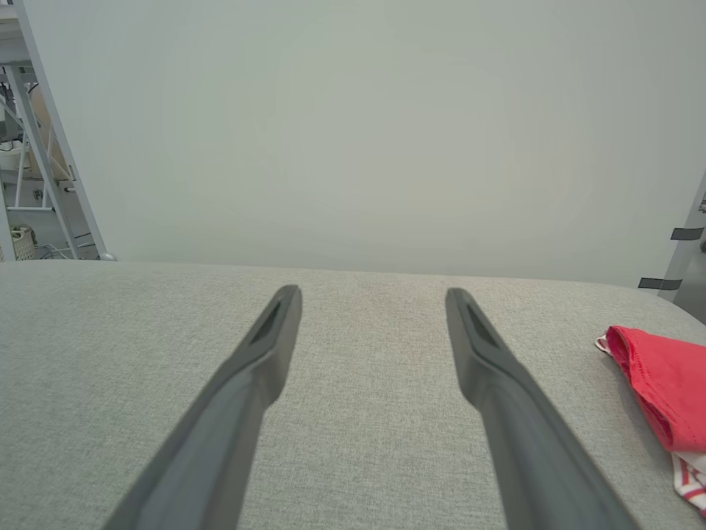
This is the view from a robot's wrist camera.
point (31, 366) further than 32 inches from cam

No.

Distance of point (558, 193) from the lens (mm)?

588 millimetres.

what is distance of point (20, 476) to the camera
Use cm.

23.5 centimetres.

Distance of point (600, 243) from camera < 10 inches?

No.

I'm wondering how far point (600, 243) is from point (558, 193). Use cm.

12.1 centimetres.

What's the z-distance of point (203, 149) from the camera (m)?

0.706 metres.

